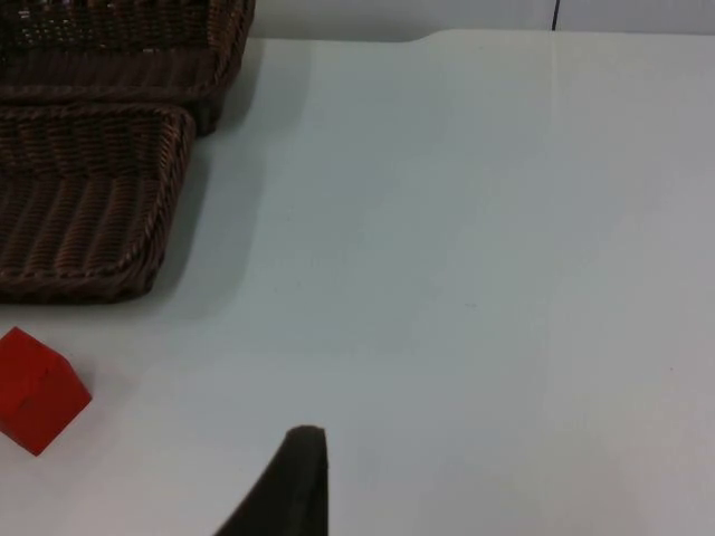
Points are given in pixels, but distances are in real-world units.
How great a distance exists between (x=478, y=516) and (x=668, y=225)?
284mm

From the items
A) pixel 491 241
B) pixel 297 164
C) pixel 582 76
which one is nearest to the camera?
pixel 491 241

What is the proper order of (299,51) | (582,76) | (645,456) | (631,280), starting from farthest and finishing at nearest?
1. (299,51)
2. (582,76)
3. (631,280)
4. (645,456)

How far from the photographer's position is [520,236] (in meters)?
0.53

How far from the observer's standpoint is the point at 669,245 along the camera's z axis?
518mm

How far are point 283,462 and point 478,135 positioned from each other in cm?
55.4

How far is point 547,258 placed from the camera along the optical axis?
0.52 m

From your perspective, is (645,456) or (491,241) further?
(491,241)

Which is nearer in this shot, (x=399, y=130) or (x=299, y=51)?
(x=399, y=130)

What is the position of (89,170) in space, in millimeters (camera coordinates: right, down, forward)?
(-227, -100, 585)

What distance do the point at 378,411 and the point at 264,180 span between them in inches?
9.81

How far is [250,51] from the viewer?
72.5 cm

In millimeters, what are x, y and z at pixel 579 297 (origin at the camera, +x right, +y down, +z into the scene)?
(160, 7, 490)

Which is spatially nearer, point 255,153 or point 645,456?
point 645,456

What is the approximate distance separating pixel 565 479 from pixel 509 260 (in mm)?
175

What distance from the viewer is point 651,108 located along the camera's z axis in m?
0.62

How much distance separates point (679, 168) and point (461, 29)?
282 millimetres

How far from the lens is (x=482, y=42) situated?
2.336ft

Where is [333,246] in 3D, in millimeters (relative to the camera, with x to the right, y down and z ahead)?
(-18, -33, 536)

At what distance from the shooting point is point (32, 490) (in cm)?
41.8

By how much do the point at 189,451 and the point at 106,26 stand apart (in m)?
0.48

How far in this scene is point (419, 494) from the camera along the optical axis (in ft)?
1.32

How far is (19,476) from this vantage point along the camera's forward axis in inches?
16.70
